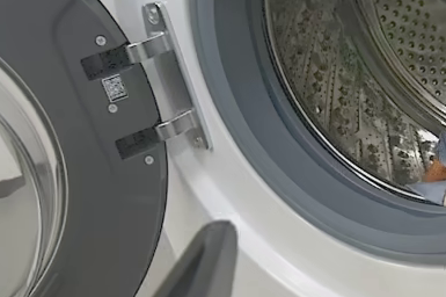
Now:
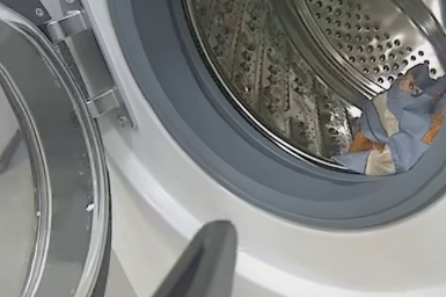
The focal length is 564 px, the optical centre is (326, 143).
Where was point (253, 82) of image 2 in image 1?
[324, 103]
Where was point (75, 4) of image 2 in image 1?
[159, 25]
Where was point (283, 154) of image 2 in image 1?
[357, 181]
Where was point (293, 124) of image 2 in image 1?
[363, 147]
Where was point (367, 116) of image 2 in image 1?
[445, 144]
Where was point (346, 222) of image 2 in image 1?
[426, 257]
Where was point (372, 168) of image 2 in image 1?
out of view
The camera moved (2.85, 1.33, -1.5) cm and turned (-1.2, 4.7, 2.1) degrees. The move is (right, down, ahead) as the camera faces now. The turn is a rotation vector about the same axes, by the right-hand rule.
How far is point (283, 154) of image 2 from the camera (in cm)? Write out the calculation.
Same point in image 1: (357, 181)
Lens distortion: small
Corrected for the turn = (357, 181) rotated by (1.2, -4.7, -2.1) degrees = (312, 169)
Parallax in x = 312 - 283 = 29 px
Pixels from centre = 312 - 326 = -14 px
Depth = (focal length * move right - pixels from centre * move ahead) / parallax = (564 * 2.85 - (-14) * (-1.5)) / 29 = (1607.4 - 21) / 29 = 1586.4 / 29 = 54.7 cm
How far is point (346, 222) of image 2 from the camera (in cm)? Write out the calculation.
Same point in image 1: (426, 257)
Lens distortion: small
Corrected for the turn = (426, 257) rotated by (1.2, -4.7, -2.1) degrees = (382, 241)
Parallax in x = 382 - 346 = 36 px
Pixels from centre = 382 - 326 = 56 px
Depth = (focal length * move right - pixels from centre * move ahead) / parallax = (564 * 2.85 - 56 * (-1.5)) / 36 = (1607.4 - (-84)) / 36 = 1691.4 / 36 = 47.0 cm
